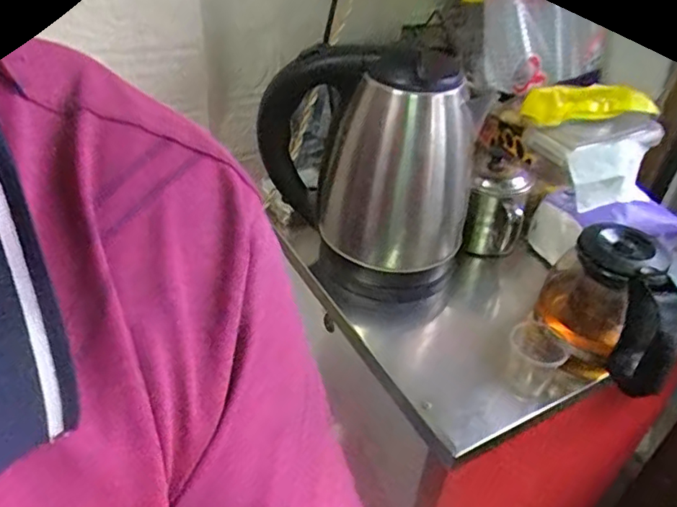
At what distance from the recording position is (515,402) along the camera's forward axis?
0.52 meters

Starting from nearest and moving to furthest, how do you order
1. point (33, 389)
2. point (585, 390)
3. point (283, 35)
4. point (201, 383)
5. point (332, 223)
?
point (33, 389) → point (201, 383) → point (585, 390) → point (332, 223) → point (283, 35)

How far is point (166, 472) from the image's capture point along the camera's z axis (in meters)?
0.20

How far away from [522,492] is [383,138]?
1.773ft

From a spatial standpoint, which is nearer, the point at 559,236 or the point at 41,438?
the point at 41,438

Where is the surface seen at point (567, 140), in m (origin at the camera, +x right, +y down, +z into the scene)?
(0.273, -0.135, 0.683)

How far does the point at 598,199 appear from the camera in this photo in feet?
2.06

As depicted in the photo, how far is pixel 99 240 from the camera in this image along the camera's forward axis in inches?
7.38

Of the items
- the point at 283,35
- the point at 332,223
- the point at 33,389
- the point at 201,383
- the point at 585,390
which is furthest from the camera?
the point at 283,35

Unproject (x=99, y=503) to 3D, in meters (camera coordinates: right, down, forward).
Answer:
(-0.080, 0.083, 0.191)

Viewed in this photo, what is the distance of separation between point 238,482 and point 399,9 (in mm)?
671

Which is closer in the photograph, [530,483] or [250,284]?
[250,284]

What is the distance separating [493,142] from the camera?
800 millimetres

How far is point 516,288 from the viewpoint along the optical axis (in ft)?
2.27

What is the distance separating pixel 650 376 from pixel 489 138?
0.41 metres

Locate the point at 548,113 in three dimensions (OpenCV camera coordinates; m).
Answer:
(0.263, -0.176, 0.719)

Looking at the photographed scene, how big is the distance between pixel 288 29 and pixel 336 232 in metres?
0.28

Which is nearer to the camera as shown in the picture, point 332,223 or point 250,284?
point 250,284

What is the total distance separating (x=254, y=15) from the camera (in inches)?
28.51

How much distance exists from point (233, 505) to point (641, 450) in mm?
773

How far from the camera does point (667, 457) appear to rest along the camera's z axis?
0.80 meters

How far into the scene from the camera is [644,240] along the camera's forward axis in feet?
1.72

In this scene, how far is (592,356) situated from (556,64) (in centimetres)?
45.0
